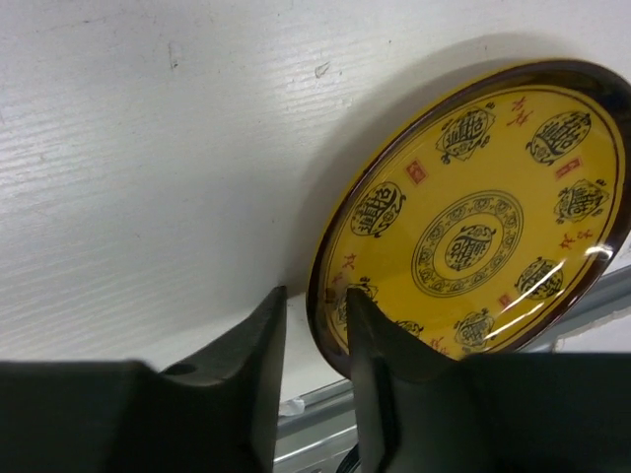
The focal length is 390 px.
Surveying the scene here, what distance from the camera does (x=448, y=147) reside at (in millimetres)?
127

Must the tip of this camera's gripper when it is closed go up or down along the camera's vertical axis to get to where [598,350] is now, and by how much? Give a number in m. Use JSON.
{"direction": "down", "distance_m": 0.048}

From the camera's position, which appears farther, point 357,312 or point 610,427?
point 357,312

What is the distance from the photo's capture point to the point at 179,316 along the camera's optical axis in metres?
0.136

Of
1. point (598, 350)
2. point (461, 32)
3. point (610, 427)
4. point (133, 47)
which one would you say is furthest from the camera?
point (598, 350)

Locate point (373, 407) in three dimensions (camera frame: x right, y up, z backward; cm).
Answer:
(1.1, -3.6, -8.3)

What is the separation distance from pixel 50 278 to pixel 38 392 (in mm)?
97

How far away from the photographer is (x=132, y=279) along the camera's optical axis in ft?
0.400

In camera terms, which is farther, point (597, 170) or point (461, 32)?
point (597, 170)

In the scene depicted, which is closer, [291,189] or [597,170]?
[291,189]

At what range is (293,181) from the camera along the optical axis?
0.122m

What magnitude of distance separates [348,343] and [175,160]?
9.3 centimetres

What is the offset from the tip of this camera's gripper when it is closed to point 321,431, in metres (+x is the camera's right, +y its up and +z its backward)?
(0.003, -0.075, -0.049)

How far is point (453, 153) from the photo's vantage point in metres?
0.130

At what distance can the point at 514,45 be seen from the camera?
0.121 m

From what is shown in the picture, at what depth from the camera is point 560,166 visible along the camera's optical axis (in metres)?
0.149

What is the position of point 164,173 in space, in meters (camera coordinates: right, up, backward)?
(-0.044, 0.018, -0.108)

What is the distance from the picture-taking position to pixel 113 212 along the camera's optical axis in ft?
0.357

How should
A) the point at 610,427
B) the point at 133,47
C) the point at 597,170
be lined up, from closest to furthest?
the point at 610,427 → the point at 133,47 → the point at 597,170

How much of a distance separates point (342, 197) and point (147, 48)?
6.6 cm

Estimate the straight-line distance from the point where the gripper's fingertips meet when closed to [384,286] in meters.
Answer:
0.027

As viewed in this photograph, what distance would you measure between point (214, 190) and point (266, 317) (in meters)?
0.040

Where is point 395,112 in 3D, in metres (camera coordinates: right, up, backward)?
(0.023, 0.039, -0.120)

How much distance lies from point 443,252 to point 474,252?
1.6cm

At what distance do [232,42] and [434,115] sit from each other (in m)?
0.062

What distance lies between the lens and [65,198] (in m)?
0.103

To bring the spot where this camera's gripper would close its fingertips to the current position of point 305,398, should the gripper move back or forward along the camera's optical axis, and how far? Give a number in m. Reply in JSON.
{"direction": "forward", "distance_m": 0.035}
